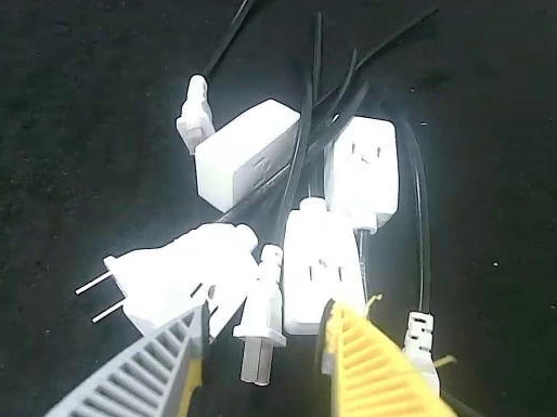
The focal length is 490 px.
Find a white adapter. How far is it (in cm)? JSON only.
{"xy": [253, 145], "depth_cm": 20.4}
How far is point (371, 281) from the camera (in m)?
0.222
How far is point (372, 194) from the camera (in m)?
0.218
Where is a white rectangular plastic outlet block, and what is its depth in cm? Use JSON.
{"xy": [361, 167], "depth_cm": 22.3}
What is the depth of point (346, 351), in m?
0.120
